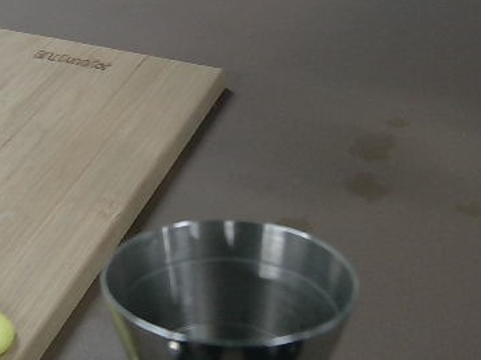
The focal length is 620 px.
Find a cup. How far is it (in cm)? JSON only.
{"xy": [230, 310], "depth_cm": 14.3}
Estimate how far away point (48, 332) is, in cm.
31.1
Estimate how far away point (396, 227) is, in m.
0.338
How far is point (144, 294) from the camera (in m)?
0.132
